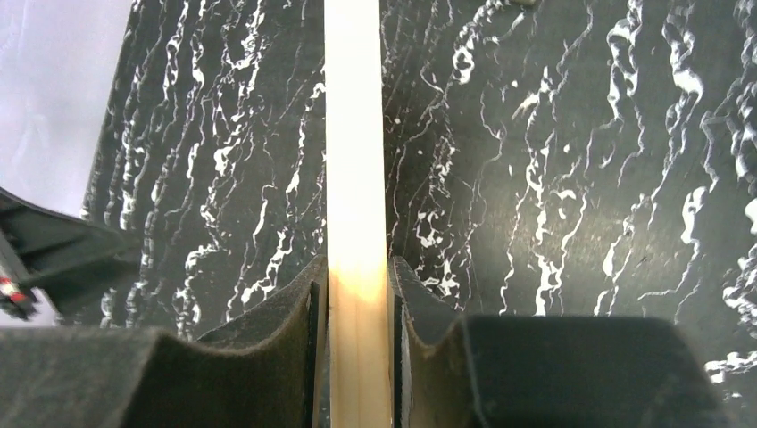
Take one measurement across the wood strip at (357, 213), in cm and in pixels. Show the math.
Physical span ≈ 1.9 cm
Opposite edges: (327, 214), (384, 213)
Span in pixels = √((384 - 327)² + (214 - 213)²) = 57 px
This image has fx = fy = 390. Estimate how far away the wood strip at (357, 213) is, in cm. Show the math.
Distance = focal length · physical span / span in pixels = 390 · 1.9 / 57 = 13.0 cm
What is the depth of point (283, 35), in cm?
52.7
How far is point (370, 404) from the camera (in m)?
0.134
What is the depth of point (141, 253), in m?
0.581
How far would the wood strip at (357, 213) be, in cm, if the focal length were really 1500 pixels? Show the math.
Distance = focal length · physical span / span in pixels = 1500 · 1.9 / 57 = 50.0 cm
